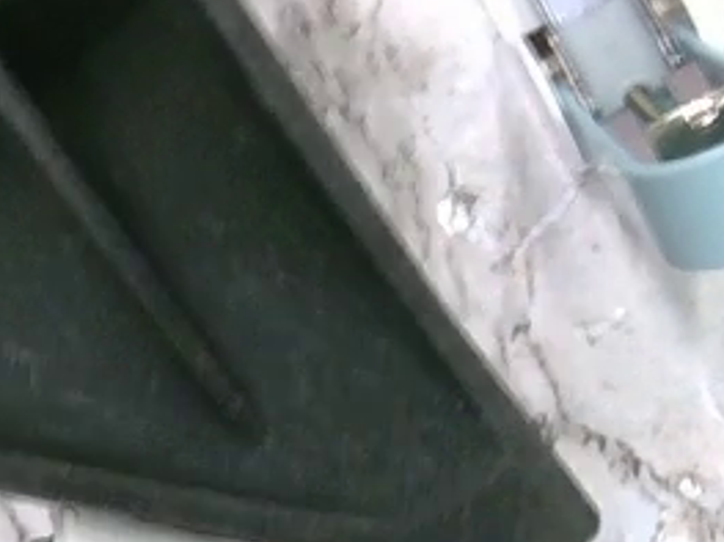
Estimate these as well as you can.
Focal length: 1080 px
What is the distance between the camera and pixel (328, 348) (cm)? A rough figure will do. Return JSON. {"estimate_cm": 12}
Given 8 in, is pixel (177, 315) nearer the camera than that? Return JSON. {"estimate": true}
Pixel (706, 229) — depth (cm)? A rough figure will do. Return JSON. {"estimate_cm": 14}
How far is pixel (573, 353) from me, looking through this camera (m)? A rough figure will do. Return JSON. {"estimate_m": 0.21}
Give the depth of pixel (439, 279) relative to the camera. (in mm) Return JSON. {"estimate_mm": 216}
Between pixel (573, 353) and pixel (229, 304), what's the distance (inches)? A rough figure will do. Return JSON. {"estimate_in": 4}
